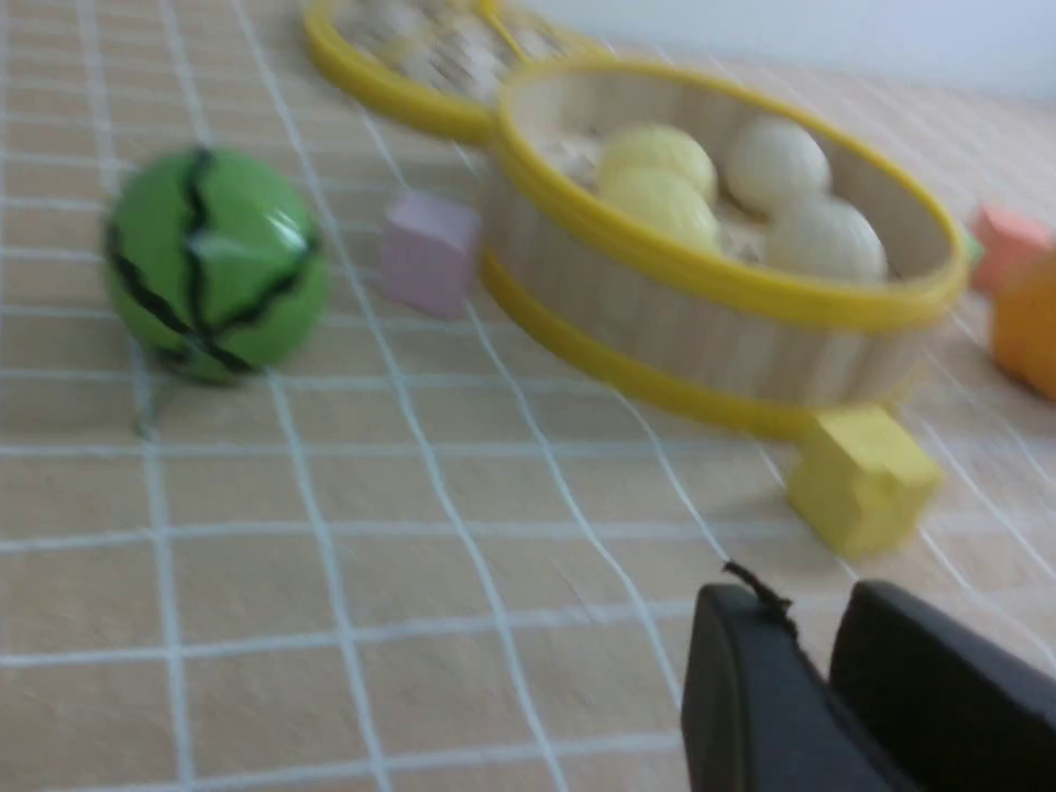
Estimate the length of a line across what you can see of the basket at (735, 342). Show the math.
Physical span: about 18.7 cm
Opposite edges: (493, 159), (925, 341)
Span in pixels = sqrt((925 - 493)^2 + (341 - 159)^2) = 469 px
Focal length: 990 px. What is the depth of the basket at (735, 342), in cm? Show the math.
Distance from the camera = focal length * physical span / span in pixels = 990 * 18.7 / 469 = 39.5 cm
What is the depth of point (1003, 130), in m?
0.84
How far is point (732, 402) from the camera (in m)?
0.39
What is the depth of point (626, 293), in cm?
38.2
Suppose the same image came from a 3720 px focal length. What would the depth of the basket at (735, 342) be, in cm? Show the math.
Distance from the camera = focal length * physical span / span in pixels = 3720 * 18.7 / 469 = 148.3 cm
